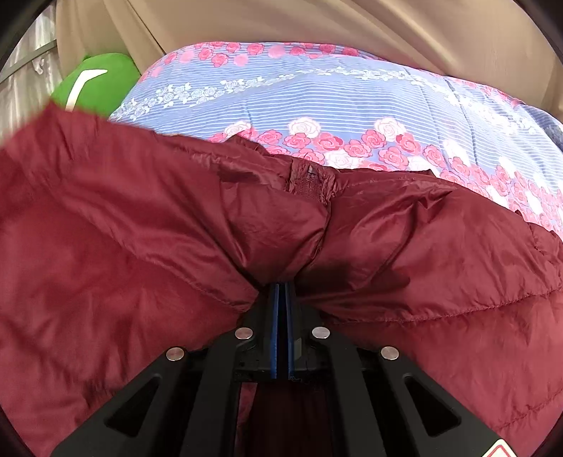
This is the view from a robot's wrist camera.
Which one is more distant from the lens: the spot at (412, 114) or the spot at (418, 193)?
the spot at (412, 114)
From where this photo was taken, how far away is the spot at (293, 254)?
around 5 inches
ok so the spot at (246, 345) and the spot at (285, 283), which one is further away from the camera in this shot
the spot at (285, 283)
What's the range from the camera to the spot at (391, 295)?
around 4 inches
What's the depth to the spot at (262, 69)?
around 13 inches
